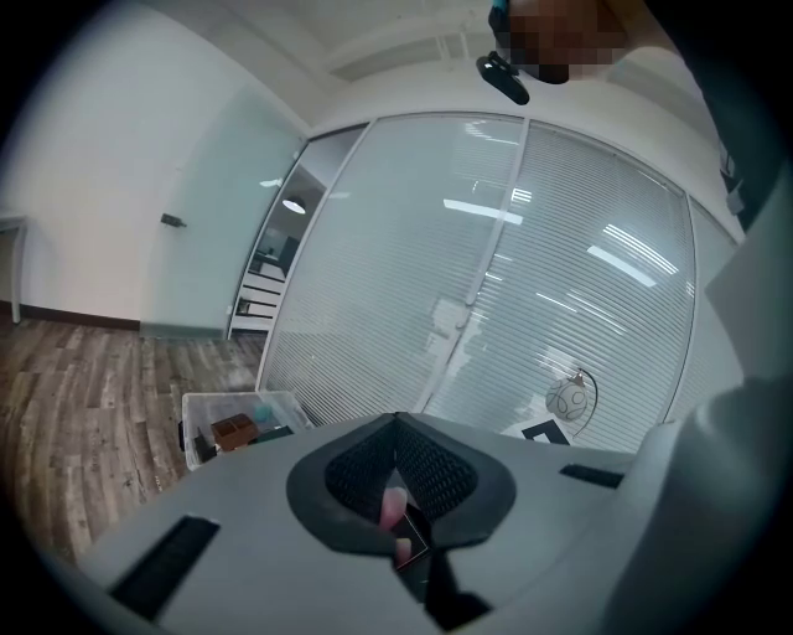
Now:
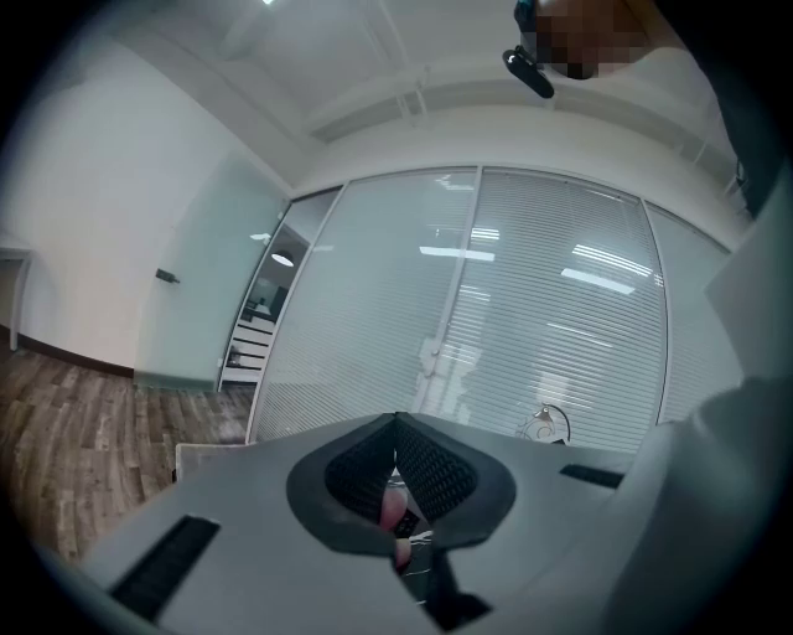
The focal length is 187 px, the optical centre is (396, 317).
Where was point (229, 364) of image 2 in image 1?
[239, 312]
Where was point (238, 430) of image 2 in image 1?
[248, 378]
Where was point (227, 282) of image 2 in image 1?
[237, 225]
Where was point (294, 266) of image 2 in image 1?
[307, 213]
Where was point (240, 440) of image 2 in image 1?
[250, 388]
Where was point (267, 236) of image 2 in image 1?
[277, 182]
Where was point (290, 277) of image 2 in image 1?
[303, 226]
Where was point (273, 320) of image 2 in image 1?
[283, 271]
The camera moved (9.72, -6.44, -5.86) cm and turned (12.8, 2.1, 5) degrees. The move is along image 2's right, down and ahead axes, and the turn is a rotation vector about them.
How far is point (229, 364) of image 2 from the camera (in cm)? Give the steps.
In image 1: (239, 312)
Lens distortion: too large to triangulate
Depth by eye ≈ 179.6 cm
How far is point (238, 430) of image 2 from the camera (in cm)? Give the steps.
In image 1: (248, 378)
Lens distortion: too large to triangulate
Depth by eye ≈ 118.9 cm
